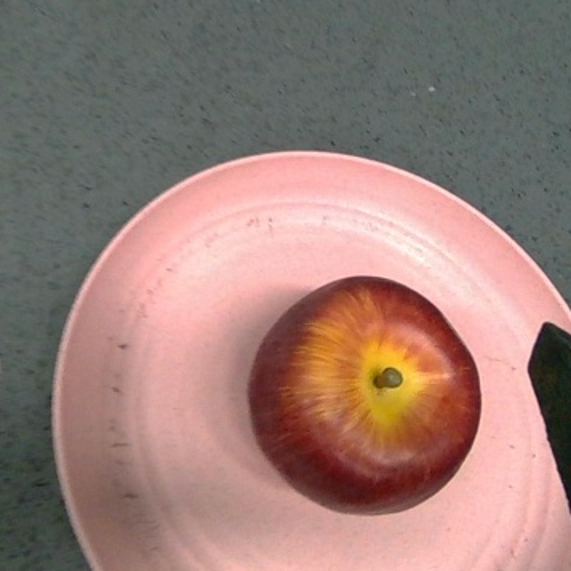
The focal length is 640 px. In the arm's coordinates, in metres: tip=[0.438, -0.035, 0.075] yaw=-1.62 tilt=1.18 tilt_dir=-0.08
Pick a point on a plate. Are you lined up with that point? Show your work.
Plate: pixel (183, 512)
Spot straight below the gripper: (172, 557)
Offset right in the image ≈ 0.003 m
Offset up in the image ≈ 0.016 m
Image right, in the arm's axes = (cos(yaw), sin(yaw)) = (cos(-1.62), sin(-1.62)) = (-0.049, -0.999)
Image up, in the arm's axes = (-sin(yaw), cos(yaw)) = (0.999, -0.049)
Move = offset right × image right + offset up × image up = 0.003 × (-0.049, -0.999) + 0.016 × (0.999, -0.049) = (0.016, -0.004) m
Target = tip + move = (0.438, -0.035) + (0.016, -0.004) = (0.454, -0.039) m
Distance to move = √(0.016² + (-0.004)²) = 0.016 m
Lined up (within 0.02 m)? 0.016 < 0.02, so yes
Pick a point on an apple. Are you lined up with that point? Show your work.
Apple: pixel (363, 381)
Spot straight below the gripper: (172, 557)
Offset right in the image ≈ 0.053 m
Offset up in the image ≈ 0.040 m
Image right, in the arm's axes = (cos(yaw), sin(yaw)) = (cos(-1.62), sin(-1.62)) = (-0.049, -0.999)
Image up, in the arm's axes = (-sin(yaw), cos(yaw)) = (0.999, -0.049)
Move = offset right × image right + offset up × image up = 0.053 × (-0.049, -0.999) + 0.040 × (0.999, -0.049) = (0.037, -0.055) m
Target = tip + move = (0.438, -0.035) + (0.037, -0.055) = (0.475, -0.090) m
Distance to move = √(0.037² + (-0.055)²) = 0.066 m
Lined up (within 0.02 m)? 0.066 ≥ 0.02, so no
